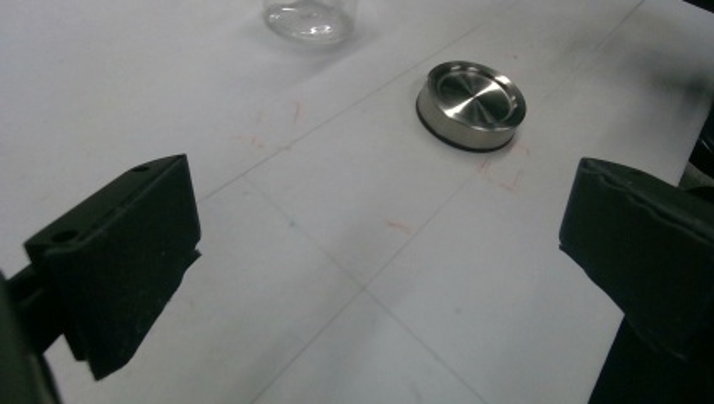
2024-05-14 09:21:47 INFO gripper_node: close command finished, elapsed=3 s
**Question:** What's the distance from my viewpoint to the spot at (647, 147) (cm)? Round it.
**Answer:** About 28 centimeters

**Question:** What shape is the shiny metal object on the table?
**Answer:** Round, like a short disc

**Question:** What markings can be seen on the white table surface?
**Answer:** The surface has thin straight lines that cross each other, plus a few small reddish marks.

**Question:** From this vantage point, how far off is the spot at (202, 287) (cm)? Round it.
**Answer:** About 17 centimeters

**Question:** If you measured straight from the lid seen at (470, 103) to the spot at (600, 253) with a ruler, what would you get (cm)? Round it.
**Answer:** About 19 centimeters

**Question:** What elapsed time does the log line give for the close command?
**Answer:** The log line gives an elapsed time of 3 s.

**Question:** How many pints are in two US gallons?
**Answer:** There are 16 US pints in two US gallons.

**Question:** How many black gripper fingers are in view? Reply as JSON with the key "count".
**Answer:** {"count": 2}

